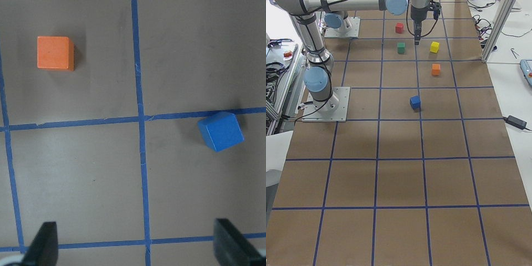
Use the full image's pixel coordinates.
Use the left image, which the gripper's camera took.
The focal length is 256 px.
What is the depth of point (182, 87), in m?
0.452
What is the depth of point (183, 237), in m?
0.493
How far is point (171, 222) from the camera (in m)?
0.489
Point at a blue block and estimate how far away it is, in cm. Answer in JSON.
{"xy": [220, 131], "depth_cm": 41.1}
